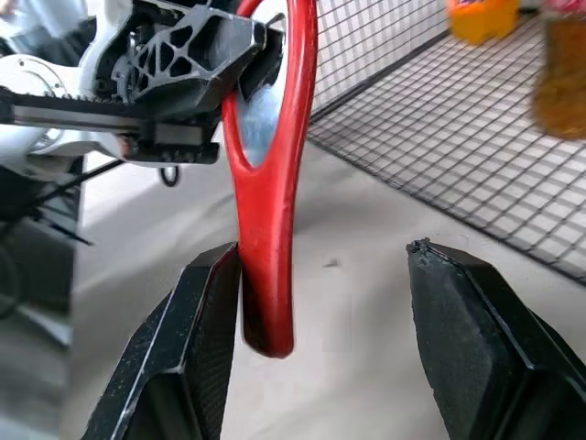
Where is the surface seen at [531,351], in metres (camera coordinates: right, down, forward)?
(0.040, 0.022, 0.059)

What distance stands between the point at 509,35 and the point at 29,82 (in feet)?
1.25

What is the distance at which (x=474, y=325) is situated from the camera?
0.07m

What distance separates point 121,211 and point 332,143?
20.8 cm

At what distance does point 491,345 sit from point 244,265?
5.6 cm

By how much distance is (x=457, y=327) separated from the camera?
7.1 centimetres

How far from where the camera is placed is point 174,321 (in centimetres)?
6.6

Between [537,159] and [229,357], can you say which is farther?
[537,159]

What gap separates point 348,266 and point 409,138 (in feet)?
0.41

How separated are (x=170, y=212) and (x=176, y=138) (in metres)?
0.18

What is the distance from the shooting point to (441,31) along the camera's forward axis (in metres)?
0.38

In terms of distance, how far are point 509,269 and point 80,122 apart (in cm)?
19.8

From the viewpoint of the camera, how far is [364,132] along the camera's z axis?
0.988ft

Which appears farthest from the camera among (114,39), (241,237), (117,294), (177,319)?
(117,294)

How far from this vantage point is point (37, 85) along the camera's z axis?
184mm

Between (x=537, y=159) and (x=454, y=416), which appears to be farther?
(x=537, y=159)

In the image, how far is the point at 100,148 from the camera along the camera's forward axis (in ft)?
0.73

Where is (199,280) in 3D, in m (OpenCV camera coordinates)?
(-0.019, 0.013, 0.076)

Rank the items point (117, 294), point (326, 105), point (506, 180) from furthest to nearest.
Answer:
point (326, 105)
point (117, 294)
point (506, 180)

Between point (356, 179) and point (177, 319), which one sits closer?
point (177, 319)

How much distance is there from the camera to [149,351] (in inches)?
2.45

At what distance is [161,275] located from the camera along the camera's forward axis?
10.21 inches

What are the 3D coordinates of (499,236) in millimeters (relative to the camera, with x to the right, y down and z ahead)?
(113, 9, 192)
